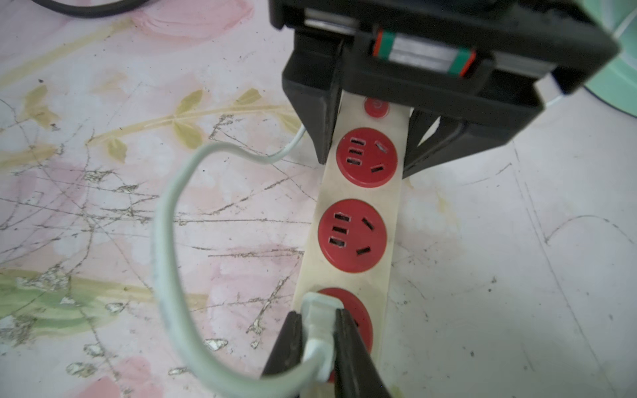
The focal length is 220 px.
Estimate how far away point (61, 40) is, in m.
0.197
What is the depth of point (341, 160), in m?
0.136
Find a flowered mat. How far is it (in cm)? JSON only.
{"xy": [103, 213], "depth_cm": 15.4}
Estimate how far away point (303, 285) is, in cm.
11.5
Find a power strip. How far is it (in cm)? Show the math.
Location: (359, 193)
Endpoints: (314, 213), (395, 230)
Apparent size = sqrt((395 - 314)^2 + (230 - 213)^2) = 83 px
Physical size: about 4.7 cm
Distance = focal length * physical size / apparent size = 220 * 4.7 / 83 = 12.5 cm
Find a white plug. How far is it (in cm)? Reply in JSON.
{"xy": [319, 308], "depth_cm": 9.3}
